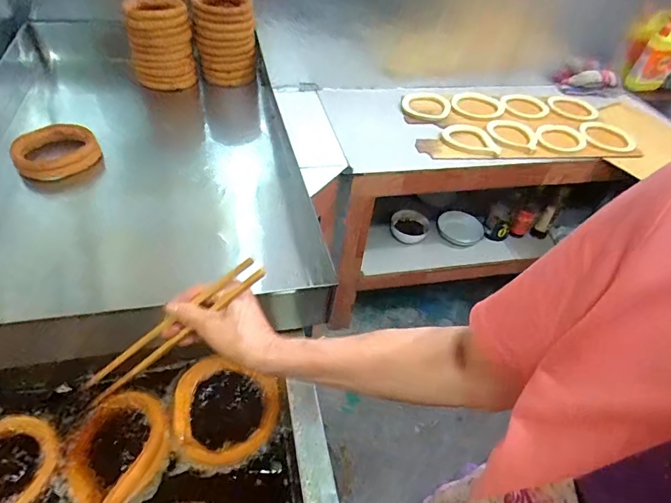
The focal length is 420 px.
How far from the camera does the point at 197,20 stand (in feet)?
3.79

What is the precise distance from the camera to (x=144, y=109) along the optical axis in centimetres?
158.5

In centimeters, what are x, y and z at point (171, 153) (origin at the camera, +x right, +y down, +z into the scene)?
(-68.7, -41.0, 176.2)

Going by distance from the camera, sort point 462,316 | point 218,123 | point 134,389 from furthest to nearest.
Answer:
1. point 462,316
2. point 218,123
3. point 134,389

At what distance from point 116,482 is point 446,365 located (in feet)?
1.59

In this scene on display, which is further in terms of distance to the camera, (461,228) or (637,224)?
(461,228)

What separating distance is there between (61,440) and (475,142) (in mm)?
1277

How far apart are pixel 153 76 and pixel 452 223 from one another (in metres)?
1.15

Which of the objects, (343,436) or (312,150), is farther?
(312,150)

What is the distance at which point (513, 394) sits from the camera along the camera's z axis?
386 millimetres

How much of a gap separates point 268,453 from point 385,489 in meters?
0.73

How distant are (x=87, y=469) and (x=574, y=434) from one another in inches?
24.44

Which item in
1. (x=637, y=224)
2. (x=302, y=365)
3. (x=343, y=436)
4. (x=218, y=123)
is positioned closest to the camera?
(x=637, y=224)

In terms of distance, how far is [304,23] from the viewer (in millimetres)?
1341

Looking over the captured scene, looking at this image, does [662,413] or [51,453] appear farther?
[51,453]

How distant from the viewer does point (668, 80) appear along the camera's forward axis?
2.03m

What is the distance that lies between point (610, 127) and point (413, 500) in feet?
4.69

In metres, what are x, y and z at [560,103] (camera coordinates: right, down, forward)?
(0.870, -0.572, 1.651)

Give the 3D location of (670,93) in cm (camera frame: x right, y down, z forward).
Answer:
(155.0, -73.1, 198.0)

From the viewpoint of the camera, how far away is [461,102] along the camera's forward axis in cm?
158.1

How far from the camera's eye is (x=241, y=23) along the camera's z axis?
1187mm

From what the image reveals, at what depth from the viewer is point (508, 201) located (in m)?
1.64

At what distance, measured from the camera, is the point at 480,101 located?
160.9 centimetres
